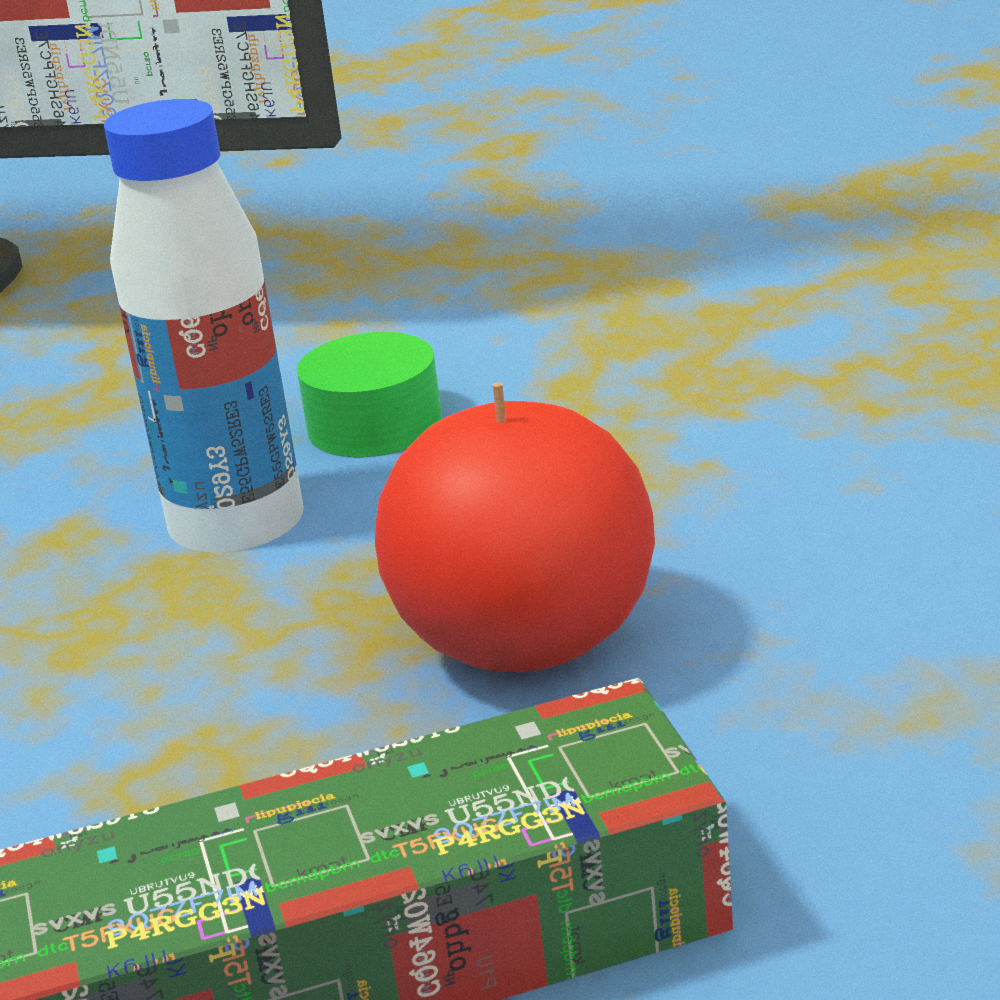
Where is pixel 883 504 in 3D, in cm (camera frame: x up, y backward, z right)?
(-0.1, -56.7, 11.1)

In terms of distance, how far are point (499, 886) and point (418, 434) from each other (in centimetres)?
25.7

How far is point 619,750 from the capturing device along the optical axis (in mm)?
418

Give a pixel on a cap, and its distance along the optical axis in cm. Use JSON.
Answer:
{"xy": [369, 393], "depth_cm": 61.4}

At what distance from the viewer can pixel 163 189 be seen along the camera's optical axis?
534 millimetres

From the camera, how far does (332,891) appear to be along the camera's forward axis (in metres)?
0.387

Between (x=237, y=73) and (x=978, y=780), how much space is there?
35.6cm

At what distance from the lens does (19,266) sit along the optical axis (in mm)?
795

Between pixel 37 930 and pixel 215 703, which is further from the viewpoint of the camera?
pixel 215 703

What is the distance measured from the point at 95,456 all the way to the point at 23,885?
26.7 centimetres

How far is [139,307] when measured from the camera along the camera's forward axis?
547 millimetres

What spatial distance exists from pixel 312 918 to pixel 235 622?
6.93 inches

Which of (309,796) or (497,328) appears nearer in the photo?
(309,796)

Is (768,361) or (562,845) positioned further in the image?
(768,361)

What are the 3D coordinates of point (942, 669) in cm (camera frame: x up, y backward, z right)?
(-4.3, -49.3, 11.2)

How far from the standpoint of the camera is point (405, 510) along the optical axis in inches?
19.07

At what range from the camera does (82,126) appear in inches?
26.86

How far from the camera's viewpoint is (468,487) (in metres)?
0.475
